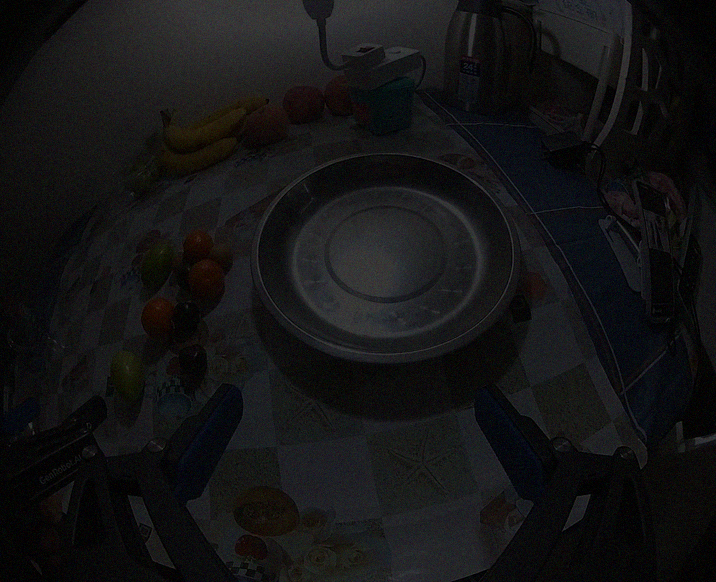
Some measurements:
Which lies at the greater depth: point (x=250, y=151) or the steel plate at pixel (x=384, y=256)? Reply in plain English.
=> Out of point (x=250, y=151) and the steel plate at pixel (x=384, y=256), the one further from the camera is point (x=250, y=151).
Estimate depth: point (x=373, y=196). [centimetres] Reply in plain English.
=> Seen from the camera, point (x=373, y=196) lies at a depth of 28.0 cm.
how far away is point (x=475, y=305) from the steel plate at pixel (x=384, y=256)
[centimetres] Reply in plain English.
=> Going straight from the steel plate at pixel (x=384, y=256) to point (x=475, y=305) covers 9.2 cm.
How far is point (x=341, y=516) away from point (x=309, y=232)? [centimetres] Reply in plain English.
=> A straight line from point (x=341, y=516) to point (x=309, y=232) would be 25.0 cm long.
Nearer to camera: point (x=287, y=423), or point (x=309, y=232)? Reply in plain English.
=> Out of point (x=287, y=423) and point (x=309, y=232), closest to the camera is point (x=287, y=423).
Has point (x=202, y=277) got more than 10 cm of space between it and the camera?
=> yes
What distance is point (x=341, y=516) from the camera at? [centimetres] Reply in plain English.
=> The distance between the lens and point (x=341, y=516) is 14.7 cm.
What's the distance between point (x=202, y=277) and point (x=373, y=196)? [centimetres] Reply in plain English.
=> Point (x=202, y=277) and point (x=373, y=196) sit about 19.4 cm from each other.
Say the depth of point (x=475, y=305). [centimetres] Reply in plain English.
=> Point (x=475, y=305) is at a depth of 20.4 cm.
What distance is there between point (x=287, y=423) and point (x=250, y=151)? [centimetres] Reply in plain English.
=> Measured point to point, point (x=287, y=423) and point (x=250, y=151) are 40.4 cm apart.
